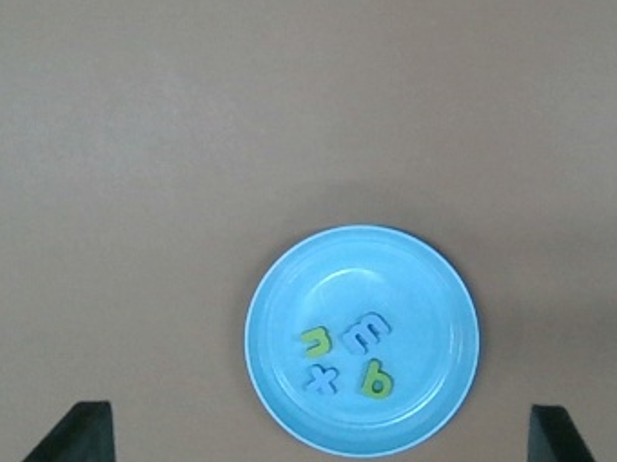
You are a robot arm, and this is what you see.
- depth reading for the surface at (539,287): 0.61 meters
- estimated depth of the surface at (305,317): 0.63 meters
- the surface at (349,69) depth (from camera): 0.61 meters
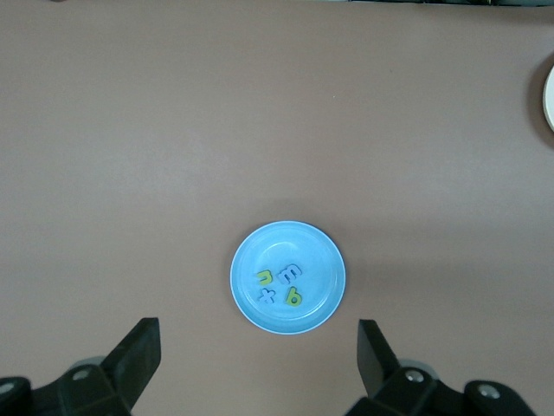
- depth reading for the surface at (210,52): 0.59 meters
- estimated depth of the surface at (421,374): 0.10 meters
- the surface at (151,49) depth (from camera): 0.59 meters
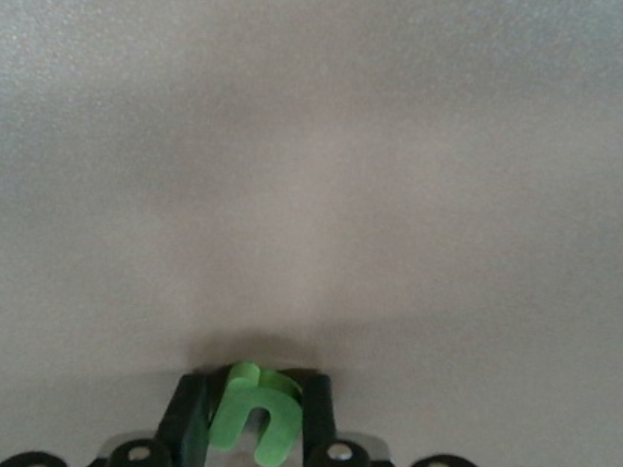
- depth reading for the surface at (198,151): 0.14 meters
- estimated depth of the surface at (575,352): 0.16 meters
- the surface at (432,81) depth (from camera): 0.14 meters
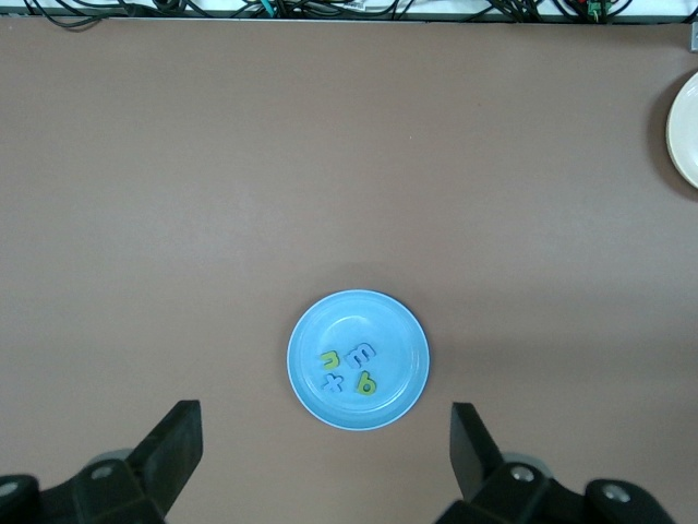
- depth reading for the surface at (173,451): 0.13 meters
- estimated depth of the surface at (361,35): 0.61 meters
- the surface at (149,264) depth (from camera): 0.62 meters
